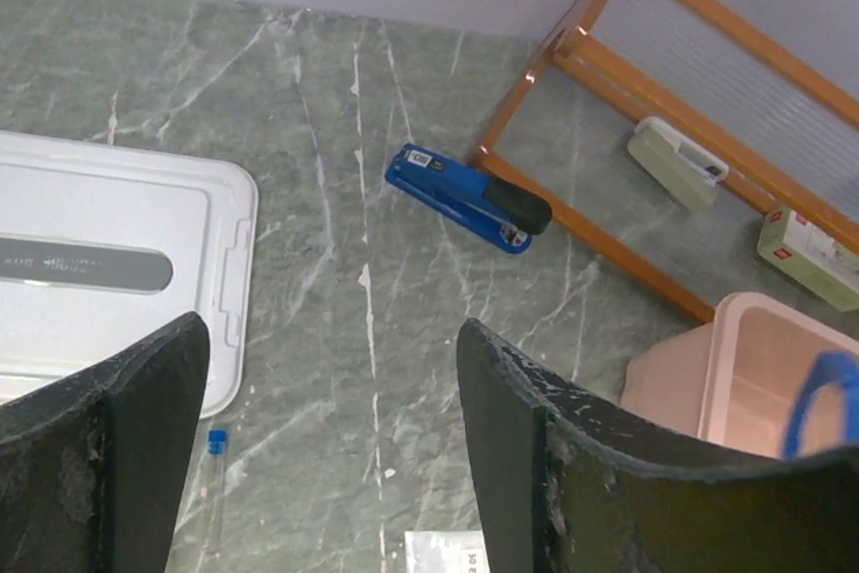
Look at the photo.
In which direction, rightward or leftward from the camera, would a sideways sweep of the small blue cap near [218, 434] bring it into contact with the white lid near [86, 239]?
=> leftward
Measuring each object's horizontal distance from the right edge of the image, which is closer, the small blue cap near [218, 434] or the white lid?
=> the small blue cap
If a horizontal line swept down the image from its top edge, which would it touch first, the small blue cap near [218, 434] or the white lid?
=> the white lid
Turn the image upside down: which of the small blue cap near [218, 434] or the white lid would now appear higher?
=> the small blue cap
